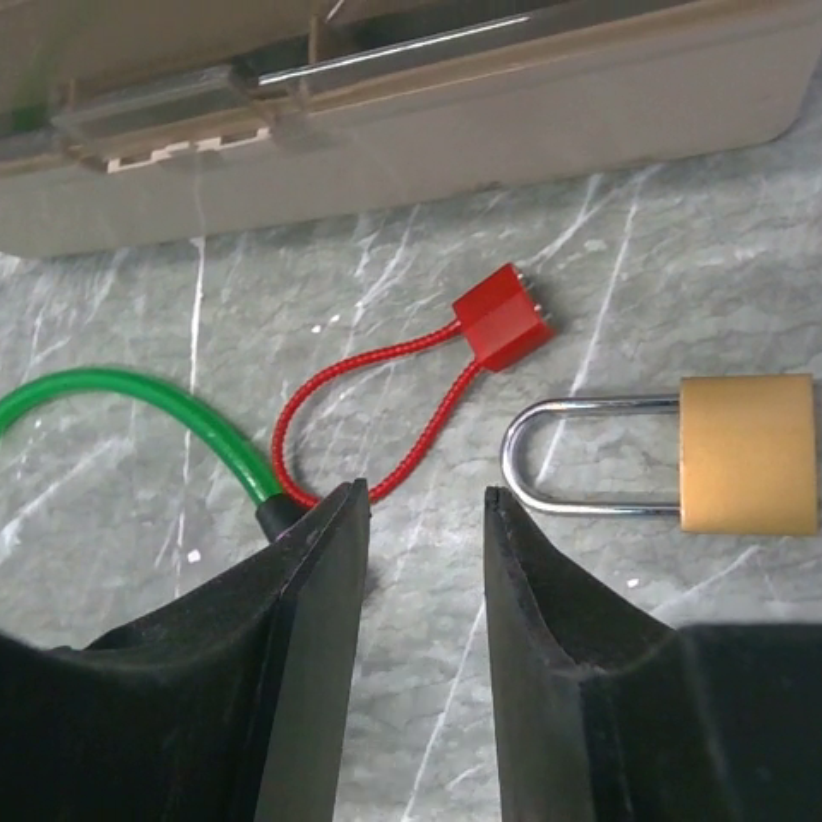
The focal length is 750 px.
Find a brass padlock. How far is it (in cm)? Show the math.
Position in the image: (747, 415)
Edge pixels: (502, 455), (816, 455)
Apparent size = 816 - 502 = 314 px
Actual size ≈ 11.3 cm
Distance from the camera = focal length * actual size / apparent size = 750 * 11.3 / 314 = 27.0 cm
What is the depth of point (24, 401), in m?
0.40
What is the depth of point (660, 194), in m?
0.30
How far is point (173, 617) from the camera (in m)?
0.08
